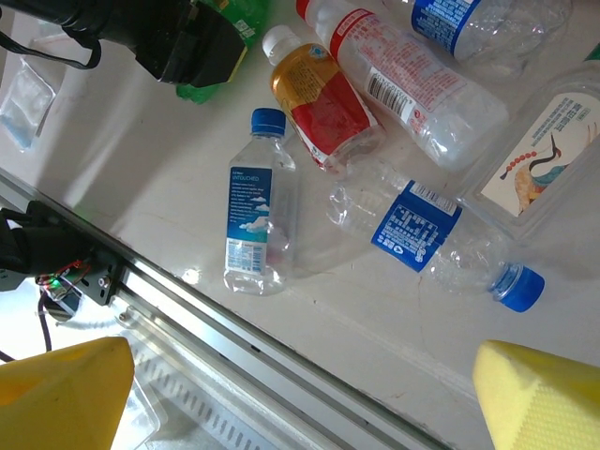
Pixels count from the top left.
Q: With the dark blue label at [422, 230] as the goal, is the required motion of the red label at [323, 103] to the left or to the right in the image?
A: right
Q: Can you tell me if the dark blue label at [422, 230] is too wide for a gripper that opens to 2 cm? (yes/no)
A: yes
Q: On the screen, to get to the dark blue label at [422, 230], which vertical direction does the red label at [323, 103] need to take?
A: down
